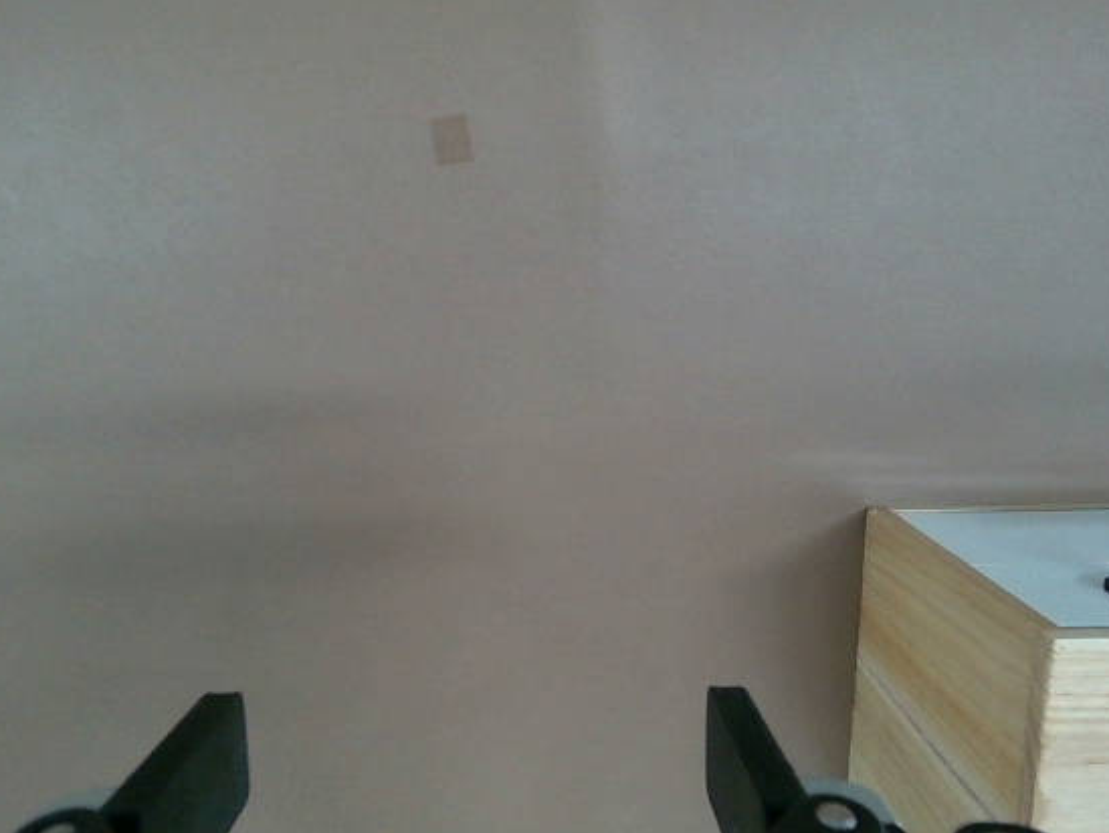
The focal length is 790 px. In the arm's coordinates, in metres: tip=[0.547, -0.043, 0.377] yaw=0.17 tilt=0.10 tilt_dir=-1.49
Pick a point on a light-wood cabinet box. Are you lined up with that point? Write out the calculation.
Light-wood cabinet box: at (1015, 684)
Spot straight below the gripper: (520, 392)
Offset right in the picture ~ 0.251 m
Offset up in the picture ~ -0.122 m
Picture right, in the arm's axes = (cos(yaw), sin(yaw)) = (cos(0.17), sin(0.17)) = (0.986, 0.169)
Picture up, in the arm's axes = (-sin(yaw), cos(yaw)) = (-0.169, 0.986)
Move = offset right * picture right + offset up * picture up = 0.251 * (0.986, 0.169) + (-0.122) * (-0.169, 0.986) = (0.268, -0.078) m
Goal = tip + move = (0.547, -0.043) + (0.268, -0.078) = (0.815, -0.121) m
Distance to move = sqrt(0.268**2 + (-0.078)**2) = 0.279 m
Lined up (within 0.02 m)? 0.279 >= 0.02, so no
